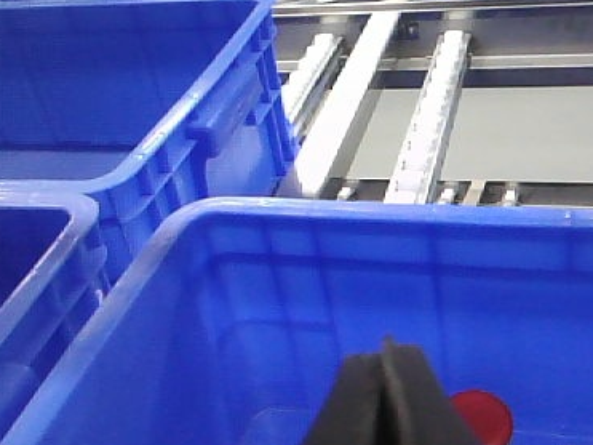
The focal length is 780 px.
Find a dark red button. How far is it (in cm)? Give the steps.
Location: (485, 412)
Edge pixels: (470, 391), (507, 443)
Size in the image = sqrt((507 - 470)^2 + (443 - 391)^2) = 64 px
Physical size: about 3.2 cm
Depth = focal length * physical size / size in the image = 780 * 3.2 / 64 = 39.0 cm
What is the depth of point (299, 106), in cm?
90.8
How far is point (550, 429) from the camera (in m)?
0.471
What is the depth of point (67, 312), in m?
0.418
